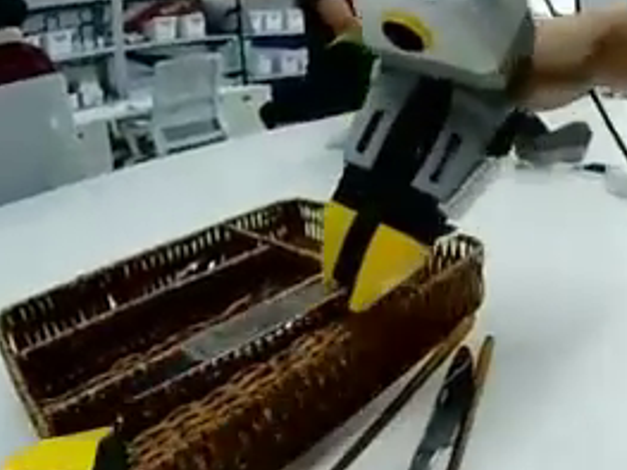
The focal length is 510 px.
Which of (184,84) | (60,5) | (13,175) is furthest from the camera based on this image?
(60,5)

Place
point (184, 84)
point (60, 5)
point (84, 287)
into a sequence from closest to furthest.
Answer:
point (84, 287), point (184, 84), point (60, 5)

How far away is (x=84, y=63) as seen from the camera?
158.70 inches

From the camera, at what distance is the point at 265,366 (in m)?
0.344

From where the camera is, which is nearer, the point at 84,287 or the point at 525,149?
the point at 84,287

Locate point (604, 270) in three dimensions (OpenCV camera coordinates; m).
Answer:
(0.276, 0.036, 0.424)

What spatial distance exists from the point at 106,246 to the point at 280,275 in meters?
0.308

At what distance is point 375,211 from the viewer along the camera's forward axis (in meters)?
0.257

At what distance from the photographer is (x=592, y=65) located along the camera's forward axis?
0.236 meters

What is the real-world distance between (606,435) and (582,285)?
7.80 inches

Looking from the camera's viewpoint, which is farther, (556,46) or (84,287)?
(84,287)

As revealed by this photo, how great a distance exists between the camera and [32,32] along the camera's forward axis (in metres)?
3.678

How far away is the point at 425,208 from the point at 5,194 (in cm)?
106.7

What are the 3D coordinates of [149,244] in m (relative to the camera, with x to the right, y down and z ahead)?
(-0.209, 0.013, 0.615)

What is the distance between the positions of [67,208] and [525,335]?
78.4 cm

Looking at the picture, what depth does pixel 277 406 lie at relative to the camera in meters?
0.254

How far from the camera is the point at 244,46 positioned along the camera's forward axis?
4517 mm

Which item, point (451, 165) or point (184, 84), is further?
point (184, 84)

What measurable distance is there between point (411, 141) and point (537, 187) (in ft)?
1.681

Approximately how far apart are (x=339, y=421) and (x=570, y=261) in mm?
305

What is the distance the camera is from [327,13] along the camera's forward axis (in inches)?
61.41

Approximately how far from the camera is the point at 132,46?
4.186m

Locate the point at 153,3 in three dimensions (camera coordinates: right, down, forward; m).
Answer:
(-1.561, -2.118, 4.210)
